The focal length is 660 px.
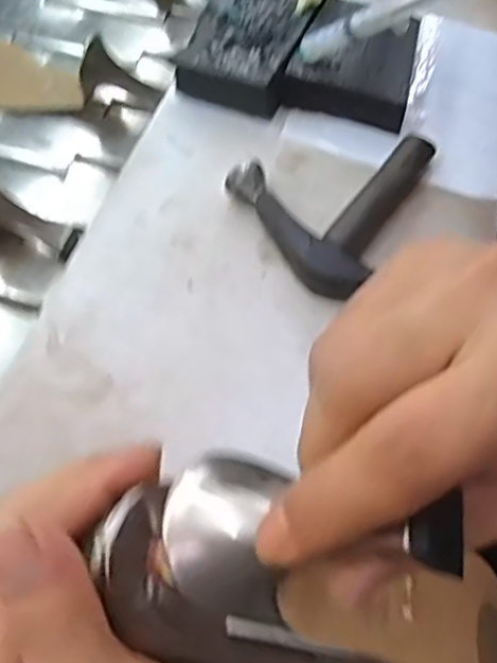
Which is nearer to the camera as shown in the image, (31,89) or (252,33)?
(252,33)

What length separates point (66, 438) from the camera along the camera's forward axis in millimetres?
361

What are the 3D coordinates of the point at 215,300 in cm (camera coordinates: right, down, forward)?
(-1.9, -2.0, 39.5)

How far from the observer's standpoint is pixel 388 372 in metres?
0.18

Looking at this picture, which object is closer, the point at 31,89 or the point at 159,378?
the point at 159,378

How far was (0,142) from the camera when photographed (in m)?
0.54

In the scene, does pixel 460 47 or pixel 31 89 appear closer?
pixel 460 47

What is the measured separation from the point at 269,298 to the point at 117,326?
8.9 centimetres

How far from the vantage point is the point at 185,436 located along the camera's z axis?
14.32 inches

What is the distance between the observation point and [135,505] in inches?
9.40

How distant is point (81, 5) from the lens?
60.9cm

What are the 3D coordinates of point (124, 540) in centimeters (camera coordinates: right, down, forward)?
(-3.9, 6.4, 23.4)

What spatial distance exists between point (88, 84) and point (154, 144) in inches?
4.31

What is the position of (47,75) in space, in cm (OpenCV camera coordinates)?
(-17.5, -22.3, 55.9)

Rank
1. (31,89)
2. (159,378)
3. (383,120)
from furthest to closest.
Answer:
(31,89) > (383,120) > (159,378)

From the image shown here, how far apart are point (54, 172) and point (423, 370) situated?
41.7 centimetres

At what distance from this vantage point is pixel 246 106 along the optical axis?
450 mm

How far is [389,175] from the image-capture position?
408 mm

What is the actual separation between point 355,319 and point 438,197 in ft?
0.84

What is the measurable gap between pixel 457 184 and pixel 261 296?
15.9cm

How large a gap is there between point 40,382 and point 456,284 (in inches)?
10.43

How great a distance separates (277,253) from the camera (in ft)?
1.33

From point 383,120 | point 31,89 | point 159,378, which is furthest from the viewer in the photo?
point 31,89
